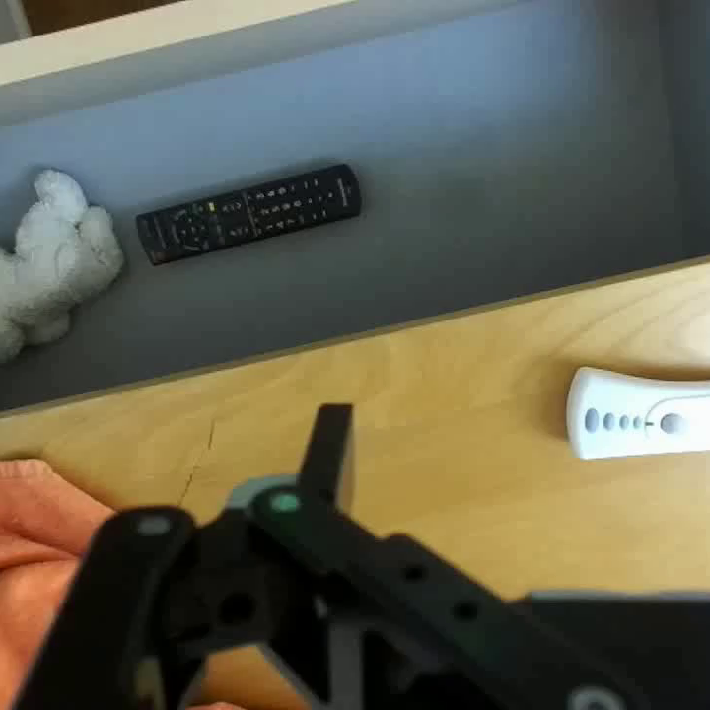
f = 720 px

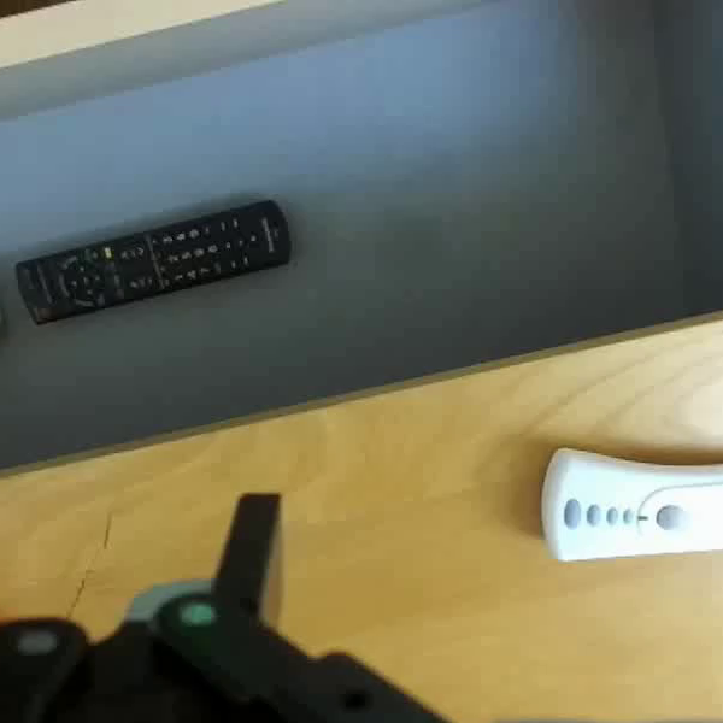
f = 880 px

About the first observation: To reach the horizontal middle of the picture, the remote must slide right.
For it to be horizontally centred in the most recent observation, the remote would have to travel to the right.
